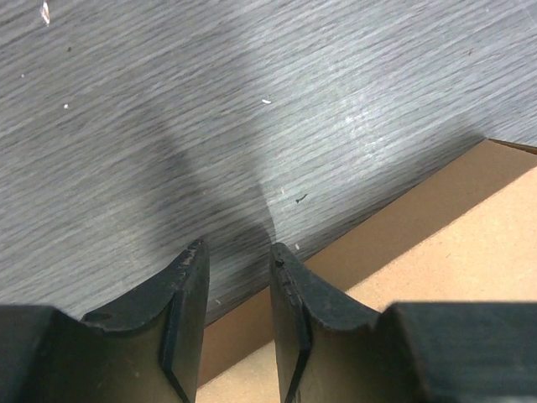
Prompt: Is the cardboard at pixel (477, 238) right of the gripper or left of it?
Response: right

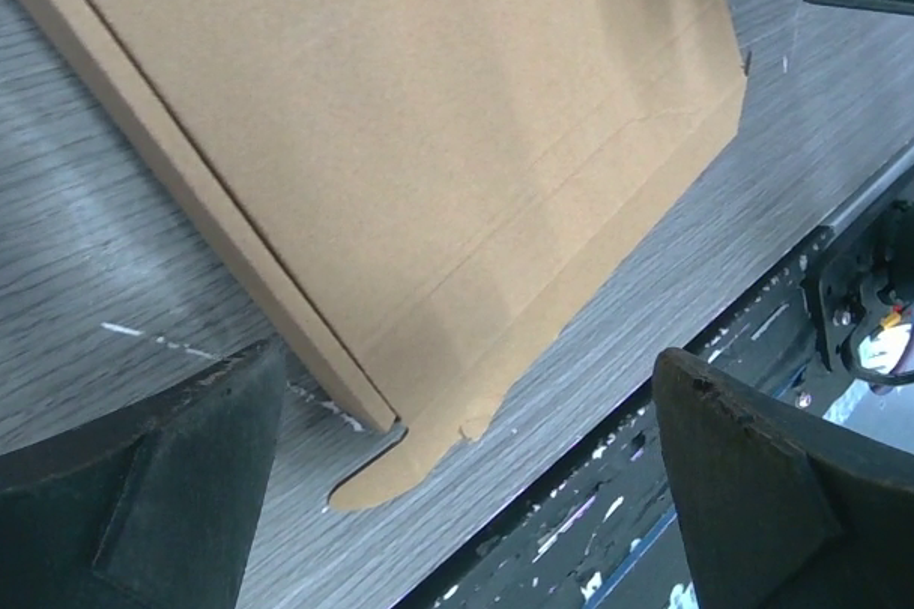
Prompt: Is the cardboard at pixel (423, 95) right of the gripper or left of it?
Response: left

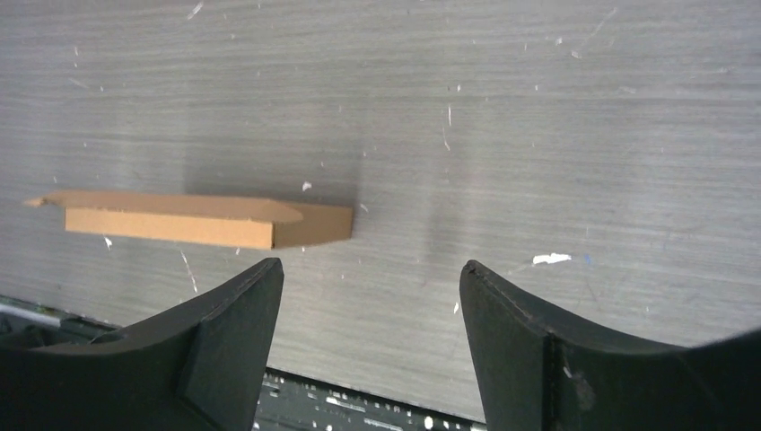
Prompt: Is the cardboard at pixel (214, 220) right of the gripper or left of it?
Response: left

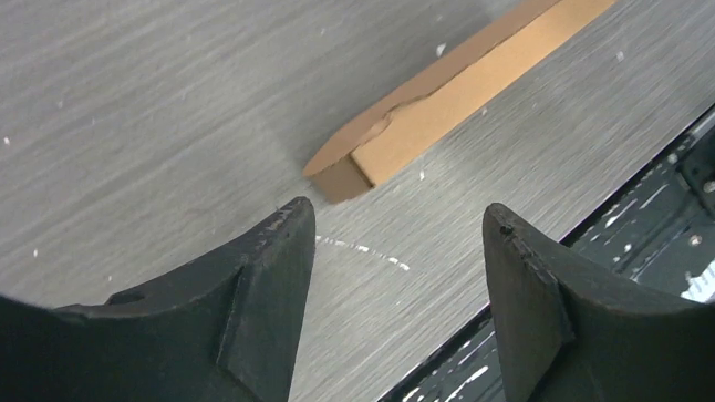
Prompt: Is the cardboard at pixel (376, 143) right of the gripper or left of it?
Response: left

